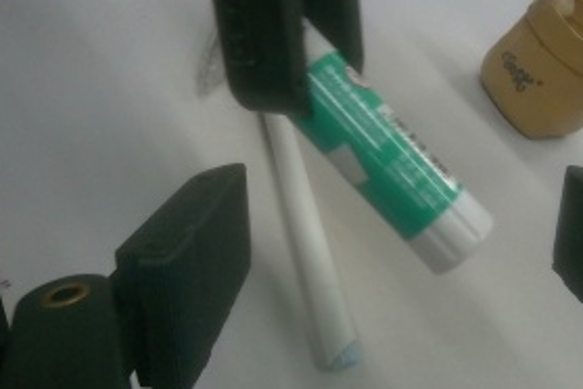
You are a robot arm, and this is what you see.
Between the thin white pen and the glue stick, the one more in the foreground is the glue stick.
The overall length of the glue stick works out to 66 millimetres.
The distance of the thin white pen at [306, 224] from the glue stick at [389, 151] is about 81 millimetres.
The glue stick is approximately 23 millimetres in width.
